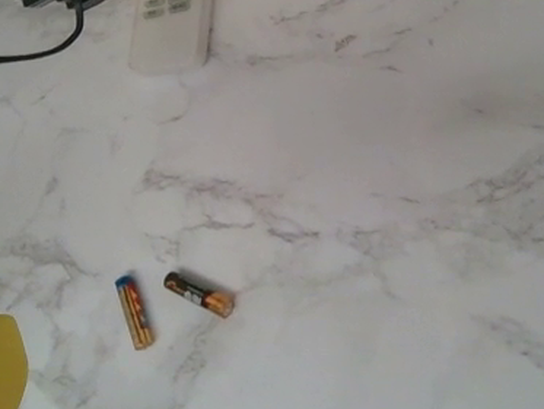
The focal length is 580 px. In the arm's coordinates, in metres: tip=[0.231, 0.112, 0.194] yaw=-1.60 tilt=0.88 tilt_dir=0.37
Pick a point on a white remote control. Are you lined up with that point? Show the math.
White remote control: pixel (175, 0)
Spot straight below the gripper: (492, 344)
Offset right in the image ≈ -0.168 m
Offset up in the image ≈ 0.204 m
Image right, in the arm's axes = (cos(yaw), sin(yaw)) = (cos(-1.60), sin(-1.60)) = (-0.029, -1.000)
Image up, in the arm's axes = (-sin(yaw), cos(yaw)) = (1.000, -0.029)
Move = offset right × image right + offset up × image up = -0.168 × (-0.029, -1.000) + 0.204 × (1.000, -0.029) = (0.209, 0.162) m
New position = tip + move = (0.231, 0.112) + (0.209, 0.162) = (0.440, 0.274) m
Distance to move = √(0.209² + 0.162²) = 0.264 m
Lined up (within 0.02 m)? 0.264 ≥ 0.02, so no
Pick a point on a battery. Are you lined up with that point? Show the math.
Battery: pixel (218, 303)
Spot straight below the gripper: (492, 344)
Offset right in the image ≈ -0.135 m
Offset up in the image ≈ 0.021 m
Image right, in the arm's axes = (cos(yaw), sin(yaw)) = (cos(-1.60), sin(-1.60)) = (-0.029, -1.000)
Image up, in the arm's axes = (-sin(yaw), cos(yaw)) = (1.000, -0.029)
Move = offset right × image right + offset up × image up = -0.135 × (-0.029, -1.000) + 0.021 × (1.000, -0.029) = (0.025, 0.134) m
New position = tip + move = (0.231, 0.112) + (0.025, 0.134) = (0.256, 0.246) m
Distance to move = √(0.025² + 0.134²) = 0.136 m
Lined up (within 0.02 m)? 0.136 ≥ 0.02, so no
